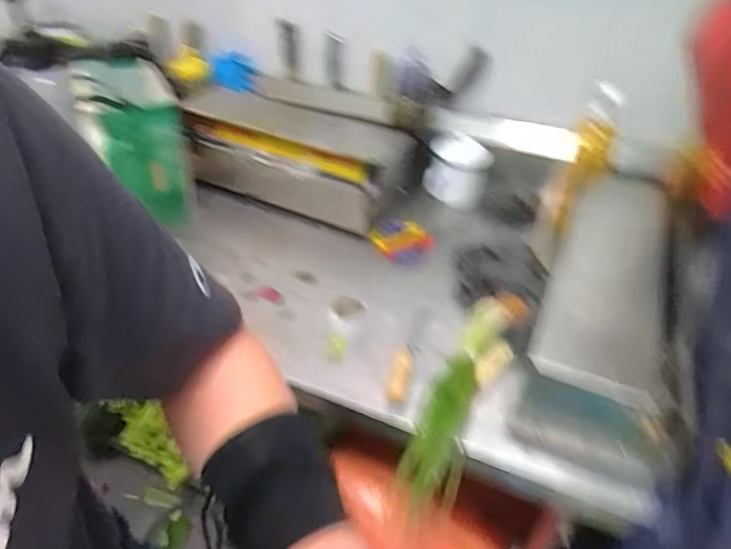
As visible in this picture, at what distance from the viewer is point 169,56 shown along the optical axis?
1207 mm

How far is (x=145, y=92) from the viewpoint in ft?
3.139

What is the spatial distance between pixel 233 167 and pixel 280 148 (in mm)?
107

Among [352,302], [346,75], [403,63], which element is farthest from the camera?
[346,75]

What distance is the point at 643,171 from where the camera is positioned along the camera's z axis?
1028 millimetres

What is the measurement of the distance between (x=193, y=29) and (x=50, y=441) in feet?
3.765

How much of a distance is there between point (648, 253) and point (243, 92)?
888mm

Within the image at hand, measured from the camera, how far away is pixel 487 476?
68.6cm

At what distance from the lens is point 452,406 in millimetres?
695

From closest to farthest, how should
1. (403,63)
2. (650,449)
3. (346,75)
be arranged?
1. (650,449)
2. (403,63)
3. (346,75)

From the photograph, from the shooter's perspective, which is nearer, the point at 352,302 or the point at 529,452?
the point at 529,452

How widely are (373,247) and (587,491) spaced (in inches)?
21.25

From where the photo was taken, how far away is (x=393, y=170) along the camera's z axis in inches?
42.09

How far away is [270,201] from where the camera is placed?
1.072 m

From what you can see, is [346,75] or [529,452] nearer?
[529,452]

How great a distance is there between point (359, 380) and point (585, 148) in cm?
62.5

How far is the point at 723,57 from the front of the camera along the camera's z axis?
54.8cm

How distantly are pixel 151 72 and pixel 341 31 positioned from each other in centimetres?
41.4

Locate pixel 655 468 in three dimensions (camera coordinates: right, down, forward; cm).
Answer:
(35.0, 23.5, 64.2)

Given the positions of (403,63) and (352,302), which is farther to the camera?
(403,63)

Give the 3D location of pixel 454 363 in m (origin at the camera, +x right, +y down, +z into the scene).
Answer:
(0.124, 0.124, 0.739)

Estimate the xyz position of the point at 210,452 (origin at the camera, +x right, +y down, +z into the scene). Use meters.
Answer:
(-0.105, 0.121, 0.361)

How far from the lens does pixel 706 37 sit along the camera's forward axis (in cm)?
55.4
